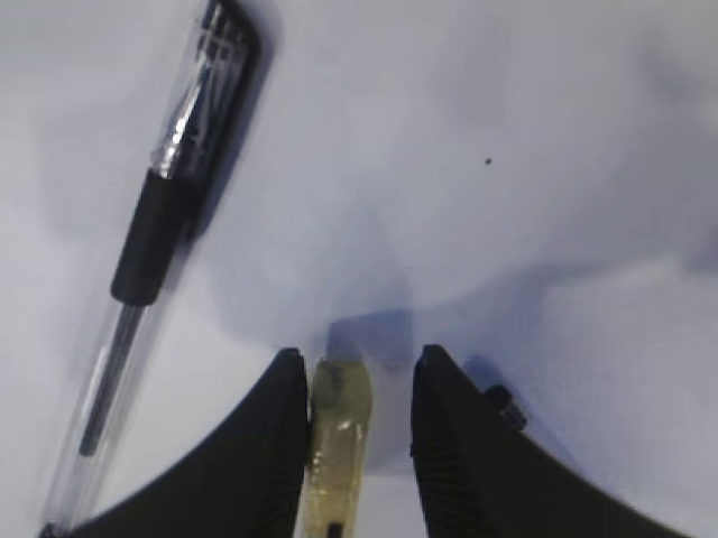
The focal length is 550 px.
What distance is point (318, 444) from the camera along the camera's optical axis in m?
0.11

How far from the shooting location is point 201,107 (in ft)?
0.36

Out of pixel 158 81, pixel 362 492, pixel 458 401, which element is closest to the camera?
pixel 458 401

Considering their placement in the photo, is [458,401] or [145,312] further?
[145,312]

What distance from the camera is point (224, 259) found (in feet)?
0.41

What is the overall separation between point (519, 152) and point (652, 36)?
3.2 cm

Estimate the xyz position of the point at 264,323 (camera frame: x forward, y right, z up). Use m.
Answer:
(0.129, -0.023, -0.018)

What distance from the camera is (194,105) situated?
0.11 metres

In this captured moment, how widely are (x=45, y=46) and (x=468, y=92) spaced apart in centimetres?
8.8

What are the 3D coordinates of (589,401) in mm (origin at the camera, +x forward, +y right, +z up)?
(128, 53, -36)

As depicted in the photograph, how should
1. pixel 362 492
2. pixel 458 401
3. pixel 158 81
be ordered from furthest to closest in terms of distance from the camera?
pixel 362 492 > pixel 158 81 > pixel 458 401

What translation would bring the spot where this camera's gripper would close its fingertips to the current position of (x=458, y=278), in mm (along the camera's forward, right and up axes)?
(1, 23, 19)

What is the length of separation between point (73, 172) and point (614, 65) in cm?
11.5

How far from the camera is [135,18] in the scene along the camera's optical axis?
11.3cm

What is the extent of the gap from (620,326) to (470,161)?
0.05 meters

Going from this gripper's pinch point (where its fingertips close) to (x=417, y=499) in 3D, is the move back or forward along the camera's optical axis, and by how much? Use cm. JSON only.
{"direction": "forward", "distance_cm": 1.9}

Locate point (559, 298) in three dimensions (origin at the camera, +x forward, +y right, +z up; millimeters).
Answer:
(122, 44, -11)

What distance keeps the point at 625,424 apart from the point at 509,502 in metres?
0.08

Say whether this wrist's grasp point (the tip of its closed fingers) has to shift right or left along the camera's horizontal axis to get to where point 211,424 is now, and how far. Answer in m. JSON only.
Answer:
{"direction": "left", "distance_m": 0.036}

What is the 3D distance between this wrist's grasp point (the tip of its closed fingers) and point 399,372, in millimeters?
14

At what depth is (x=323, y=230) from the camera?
122 millimetres

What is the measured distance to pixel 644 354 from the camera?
4.87 inches

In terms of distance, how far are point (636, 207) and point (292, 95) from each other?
0.07 m

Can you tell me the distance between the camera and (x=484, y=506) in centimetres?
6.4

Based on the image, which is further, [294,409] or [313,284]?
[313,284]

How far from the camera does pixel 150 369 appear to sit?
5.34 inches

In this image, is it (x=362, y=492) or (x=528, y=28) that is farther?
(x=362, y=492)
